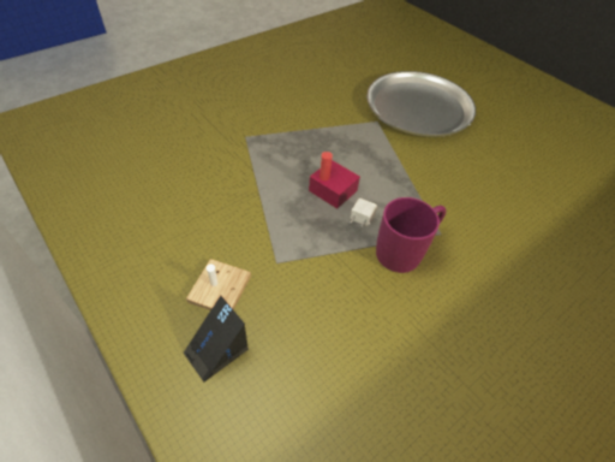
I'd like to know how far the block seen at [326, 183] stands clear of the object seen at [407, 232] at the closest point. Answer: Around 8.9cm.
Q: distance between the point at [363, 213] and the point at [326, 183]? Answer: Around 8.1cm.
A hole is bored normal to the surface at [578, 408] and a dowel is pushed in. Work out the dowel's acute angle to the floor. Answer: Around 90°.
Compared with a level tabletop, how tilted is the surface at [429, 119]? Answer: Around 0°.
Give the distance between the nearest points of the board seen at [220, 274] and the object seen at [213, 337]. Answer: Around 0.8cm.
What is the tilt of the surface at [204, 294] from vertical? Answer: Around 90°.
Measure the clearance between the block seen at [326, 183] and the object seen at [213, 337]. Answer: Around 26.4cm.
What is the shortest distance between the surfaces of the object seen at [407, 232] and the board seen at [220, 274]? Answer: Around 19.1cm.
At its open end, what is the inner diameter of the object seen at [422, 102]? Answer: Around 22.1cm.
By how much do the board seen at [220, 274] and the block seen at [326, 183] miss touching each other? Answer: Around 18.9cm.
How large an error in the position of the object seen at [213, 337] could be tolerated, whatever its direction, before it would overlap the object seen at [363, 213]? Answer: Around 24.6cm.
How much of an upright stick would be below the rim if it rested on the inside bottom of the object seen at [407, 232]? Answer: Around 7.8cm.
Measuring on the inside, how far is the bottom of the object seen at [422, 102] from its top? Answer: Around 1.6cm.
